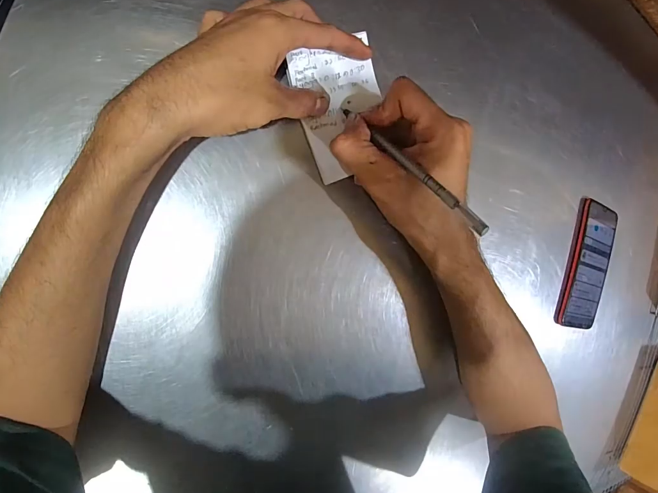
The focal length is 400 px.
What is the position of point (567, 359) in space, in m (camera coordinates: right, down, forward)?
(0.312, 0.148, 0.434)

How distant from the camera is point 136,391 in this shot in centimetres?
27.6

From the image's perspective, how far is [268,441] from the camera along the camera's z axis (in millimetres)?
320

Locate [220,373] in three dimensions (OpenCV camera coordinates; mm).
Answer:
(-89, 102, 301)

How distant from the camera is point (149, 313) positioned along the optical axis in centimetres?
27.7

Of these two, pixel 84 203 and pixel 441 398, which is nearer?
pixel 84 203

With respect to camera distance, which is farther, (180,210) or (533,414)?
(533,414)

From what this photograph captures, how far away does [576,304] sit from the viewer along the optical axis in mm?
416

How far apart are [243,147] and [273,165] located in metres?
0.028

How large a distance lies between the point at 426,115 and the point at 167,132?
164 mm

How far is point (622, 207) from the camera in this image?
1.434ft

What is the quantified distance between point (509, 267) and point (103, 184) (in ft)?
1.217

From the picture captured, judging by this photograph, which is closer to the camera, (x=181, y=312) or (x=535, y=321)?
(x=181, y=312)

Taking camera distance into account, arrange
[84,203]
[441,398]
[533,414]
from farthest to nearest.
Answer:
[441,398], [533,414], [84,203]

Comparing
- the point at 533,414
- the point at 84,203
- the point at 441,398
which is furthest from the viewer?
the point at 441,398

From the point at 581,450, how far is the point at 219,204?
2.073 ft

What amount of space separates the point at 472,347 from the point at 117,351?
0.295m

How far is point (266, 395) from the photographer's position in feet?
1.042

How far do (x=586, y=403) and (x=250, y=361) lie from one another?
1.622 ft

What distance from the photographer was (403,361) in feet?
1.154

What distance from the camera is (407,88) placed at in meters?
0.247

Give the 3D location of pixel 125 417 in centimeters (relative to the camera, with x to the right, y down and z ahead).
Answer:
(-17.2, 14.2, 27.5)

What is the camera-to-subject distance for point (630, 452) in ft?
1.669
